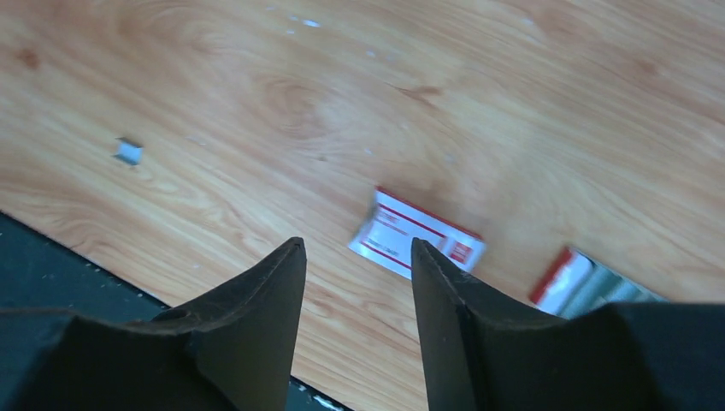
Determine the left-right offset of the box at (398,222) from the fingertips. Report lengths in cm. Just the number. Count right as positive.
+2.8
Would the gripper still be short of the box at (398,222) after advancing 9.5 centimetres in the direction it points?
No.
